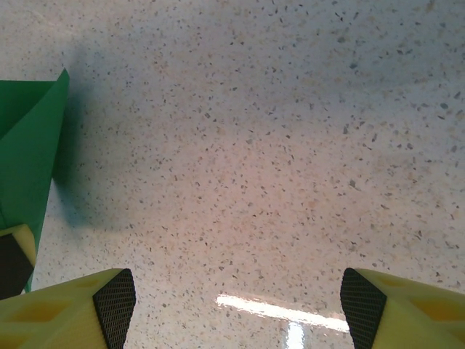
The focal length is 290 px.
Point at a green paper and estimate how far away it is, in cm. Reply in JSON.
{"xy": [39, 134], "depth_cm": 23.4}
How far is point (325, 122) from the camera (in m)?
0.171
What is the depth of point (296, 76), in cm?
17.9
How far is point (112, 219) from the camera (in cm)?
26.9
